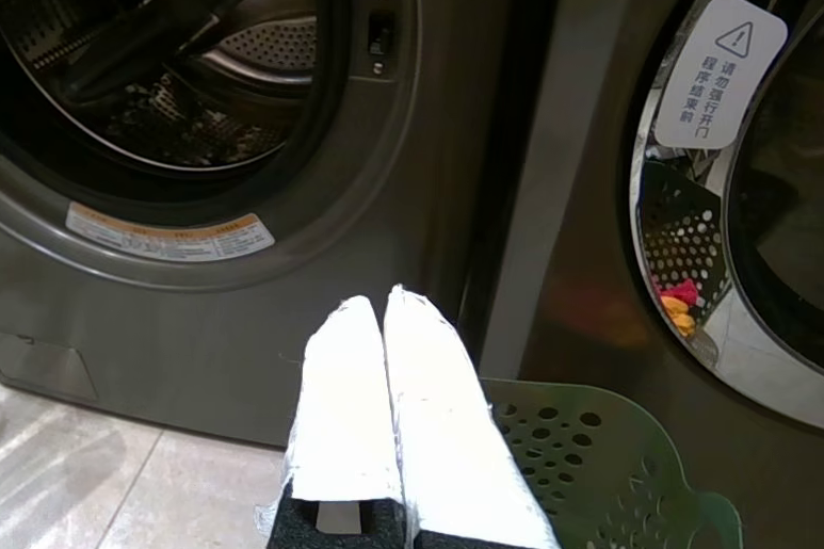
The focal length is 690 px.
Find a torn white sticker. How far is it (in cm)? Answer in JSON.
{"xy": [734, 42], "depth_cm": 42.6}
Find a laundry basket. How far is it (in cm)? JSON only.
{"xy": [593, 450], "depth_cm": 67.3}
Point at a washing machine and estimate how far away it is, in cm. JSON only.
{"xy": [749, 279], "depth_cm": 53.5}
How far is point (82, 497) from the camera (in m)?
0.932
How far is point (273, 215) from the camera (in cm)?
71.3
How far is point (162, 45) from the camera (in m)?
1.093
